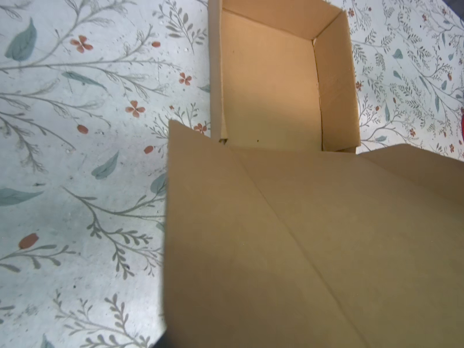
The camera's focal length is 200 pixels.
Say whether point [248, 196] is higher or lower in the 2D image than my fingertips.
Higher.
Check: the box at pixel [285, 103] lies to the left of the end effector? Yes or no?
No.
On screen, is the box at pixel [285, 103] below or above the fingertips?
Above.
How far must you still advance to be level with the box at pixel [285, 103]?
About 190 millimeters.
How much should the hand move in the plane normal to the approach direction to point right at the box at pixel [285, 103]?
37 millimeters to the right / 53 millimeters up.
